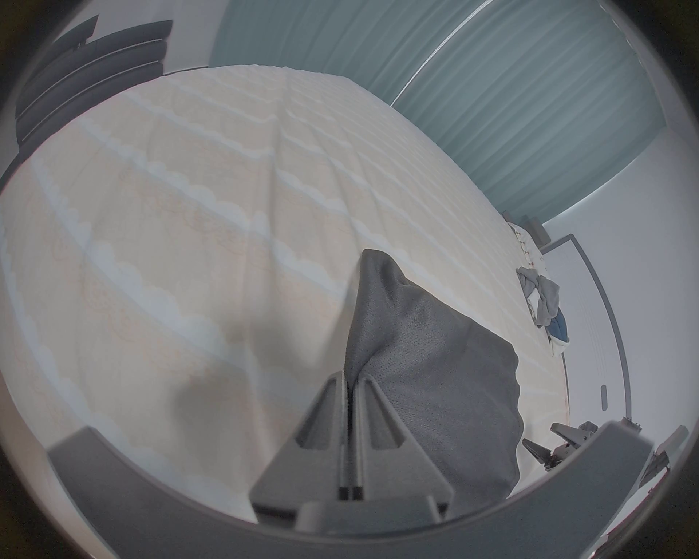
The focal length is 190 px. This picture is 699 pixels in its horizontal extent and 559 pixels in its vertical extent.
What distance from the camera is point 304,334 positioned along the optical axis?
0.112 metres

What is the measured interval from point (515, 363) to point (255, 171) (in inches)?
17.14

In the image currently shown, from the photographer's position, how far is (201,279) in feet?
0.301

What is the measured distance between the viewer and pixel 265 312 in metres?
0.105

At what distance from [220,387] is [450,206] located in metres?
0.487

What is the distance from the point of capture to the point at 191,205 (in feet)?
0.337

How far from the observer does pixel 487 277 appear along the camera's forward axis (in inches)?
13.19

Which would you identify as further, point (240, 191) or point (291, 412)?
point (240, 191)

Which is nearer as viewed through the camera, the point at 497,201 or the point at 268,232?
the point at 268,232

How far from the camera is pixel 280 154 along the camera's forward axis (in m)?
0.170

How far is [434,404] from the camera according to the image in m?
0.132

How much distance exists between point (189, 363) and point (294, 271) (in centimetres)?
8.3

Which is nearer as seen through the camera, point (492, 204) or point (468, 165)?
point (468, 165)

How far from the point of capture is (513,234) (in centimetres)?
109.2

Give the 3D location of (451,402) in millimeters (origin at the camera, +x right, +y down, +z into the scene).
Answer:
(97, 115, 144)

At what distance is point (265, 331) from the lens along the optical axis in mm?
101

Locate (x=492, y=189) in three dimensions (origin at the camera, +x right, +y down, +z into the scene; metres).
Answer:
(1.195, -0.755, 1.240)

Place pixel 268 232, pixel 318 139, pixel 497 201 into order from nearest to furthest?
1. pixel 268 232
2. pixel 318 139
3. pixel 497 201

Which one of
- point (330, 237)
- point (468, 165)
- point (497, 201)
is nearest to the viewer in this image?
point (330, 237)

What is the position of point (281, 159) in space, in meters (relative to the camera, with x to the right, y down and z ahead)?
(-0.068, -0.123, 0.168)

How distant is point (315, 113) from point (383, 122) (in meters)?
0.320

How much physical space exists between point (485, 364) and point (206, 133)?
1.362 feet

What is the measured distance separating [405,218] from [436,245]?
64 millimetres
